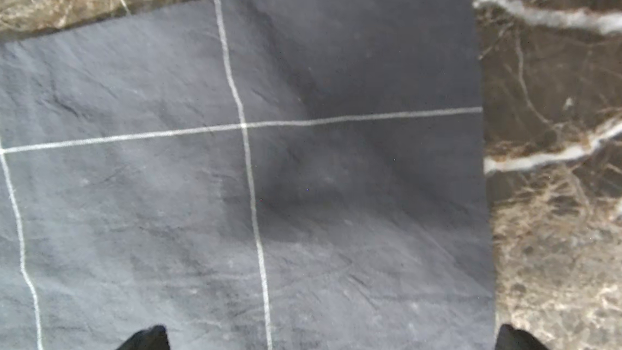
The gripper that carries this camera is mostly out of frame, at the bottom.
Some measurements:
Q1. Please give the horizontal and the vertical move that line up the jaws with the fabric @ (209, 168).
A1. Left by 0.042 meters / up by 0.020 meters

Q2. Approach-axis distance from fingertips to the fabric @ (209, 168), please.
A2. 0.047 meters

